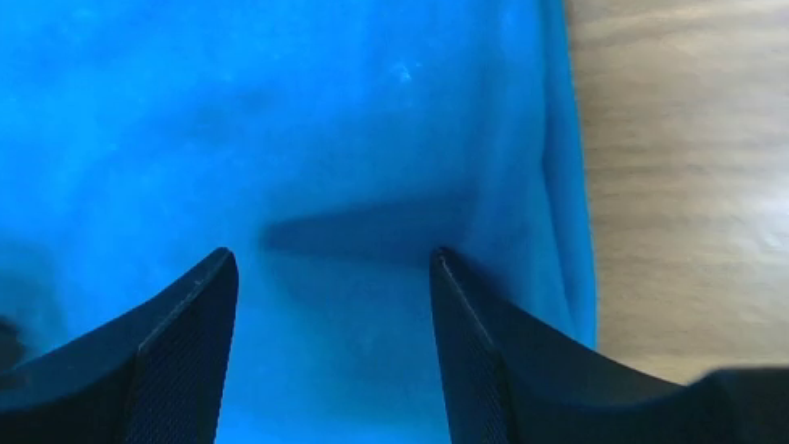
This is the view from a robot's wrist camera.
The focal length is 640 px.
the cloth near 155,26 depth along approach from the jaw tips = 0.049 metres
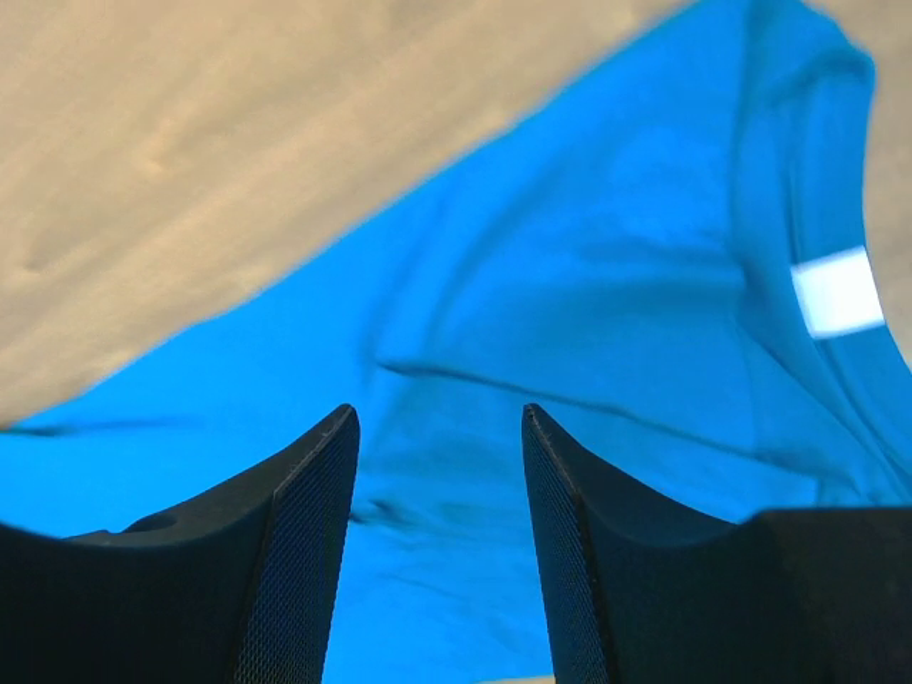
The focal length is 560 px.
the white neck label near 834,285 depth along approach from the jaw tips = 0.058 metres
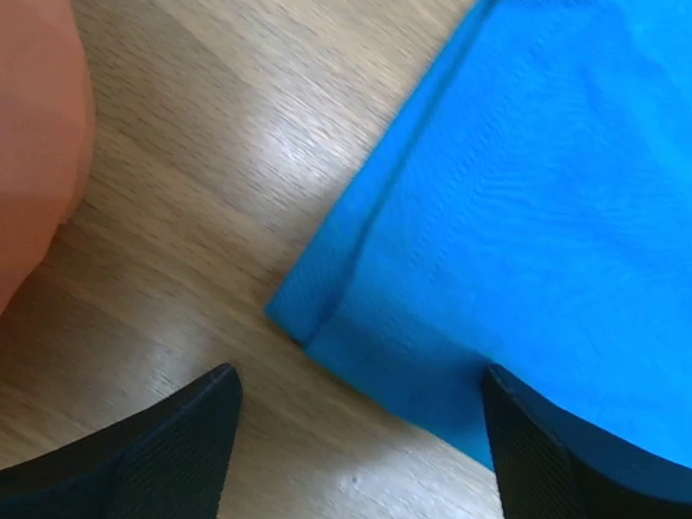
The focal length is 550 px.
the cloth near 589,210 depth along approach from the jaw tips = 0.041 metres
